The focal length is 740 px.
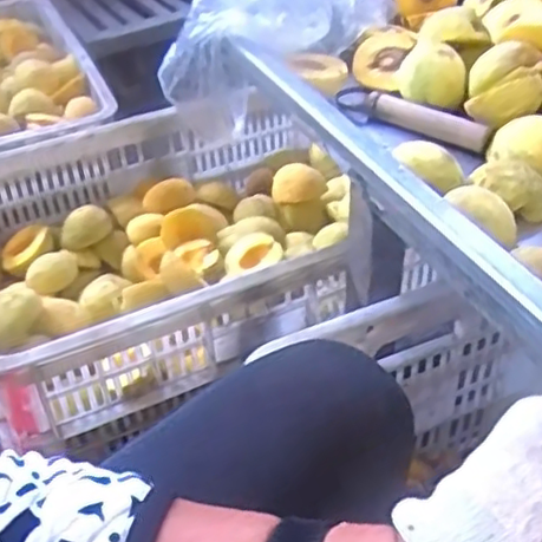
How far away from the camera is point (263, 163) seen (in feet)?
3.36

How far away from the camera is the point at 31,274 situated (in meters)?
0.83

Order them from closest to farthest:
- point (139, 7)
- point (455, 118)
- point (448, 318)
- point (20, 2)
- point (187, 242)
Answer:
1. point (455, 118)
2. point (448, 318)
3. point (187, 242)
4. point (20, 2)
5. point (139, 7)

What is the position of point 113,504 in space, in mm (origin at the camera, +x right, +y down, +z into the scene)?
(-59, 88, 277)

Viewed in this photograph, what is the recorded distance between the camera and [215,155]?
102.1 cm

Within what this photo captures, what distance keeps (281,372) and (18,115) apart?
2.524ft

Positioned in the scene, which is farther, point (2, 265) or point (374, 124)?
point (2, 265)

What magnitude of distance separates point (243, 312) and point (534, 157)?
11.42 inches

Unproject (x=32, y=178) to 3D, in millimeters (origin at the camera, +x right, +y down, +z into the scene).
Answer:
(-300, -116, 914)

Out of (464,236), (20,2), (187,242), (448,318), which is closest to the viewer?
(464,236)

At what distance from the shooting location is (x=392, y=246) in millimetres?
654

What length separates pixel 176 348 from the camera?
69.8 cm

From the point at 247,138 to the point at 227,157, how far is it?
0.04 m

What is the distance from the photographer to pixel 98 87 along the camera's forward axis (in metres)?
1.04

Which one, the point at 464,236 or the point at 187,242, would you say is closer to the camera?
the point at 464,236

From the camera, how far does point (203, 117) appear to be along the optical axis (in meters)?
0.95

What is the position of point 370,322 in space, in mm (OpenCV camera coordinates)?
(85, 45, 640)

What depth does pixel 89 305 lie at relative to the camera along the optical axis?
79.5 cm

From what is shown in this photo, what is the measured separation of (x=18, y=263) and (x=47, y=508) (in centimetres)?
64.2

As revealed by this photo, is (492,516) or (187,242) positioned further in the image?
(187,242)

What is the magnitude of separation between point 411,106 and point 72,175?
1.583 ft

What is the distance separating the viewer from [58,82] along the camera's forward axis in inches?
42.82

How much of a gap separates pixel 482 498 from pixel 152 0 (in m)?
2.08
